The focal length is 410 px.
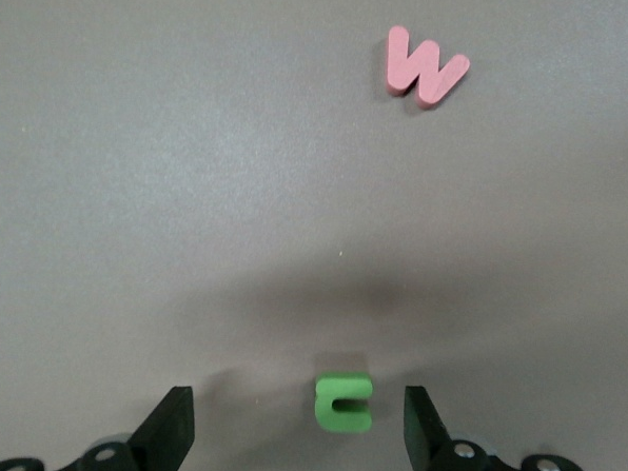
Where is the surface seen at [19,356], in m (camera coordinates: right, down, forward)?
(-0.123, 0.051, 0.171)

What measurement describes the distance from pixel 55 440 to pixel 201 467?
6.3cm

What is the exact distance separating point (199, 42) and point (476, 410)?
19.6cm

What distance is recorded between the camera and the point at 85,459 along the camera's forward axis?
0.345 ft

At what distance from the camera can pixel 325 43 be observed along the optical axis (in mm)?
170

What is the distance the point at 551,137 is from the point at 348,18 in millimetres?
100

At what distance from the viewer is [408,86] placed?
166 millimetres

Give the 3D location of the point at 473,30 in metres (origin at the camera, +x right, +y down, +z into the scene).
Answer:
(0.067, -0.087, 0.171)

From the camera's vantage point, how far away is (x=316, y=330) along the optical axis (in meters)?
0.174

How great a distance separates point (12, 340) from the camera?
0.171m

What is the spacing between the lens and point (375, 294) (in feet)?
0.570

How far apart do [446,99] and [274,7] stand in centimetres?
8.1

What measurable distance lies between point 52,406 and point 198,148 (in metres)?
0.125

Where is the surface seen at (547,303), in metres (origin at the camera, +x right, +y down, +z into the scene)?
(0.103, 0.030, 0.175)

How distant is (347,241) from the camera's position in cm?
17.3

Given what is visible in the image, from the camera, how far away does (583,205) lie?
0.572 feet

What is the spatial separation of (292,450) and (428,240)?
4.27 inches

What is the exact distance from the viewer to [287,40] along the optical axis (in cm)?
17.0
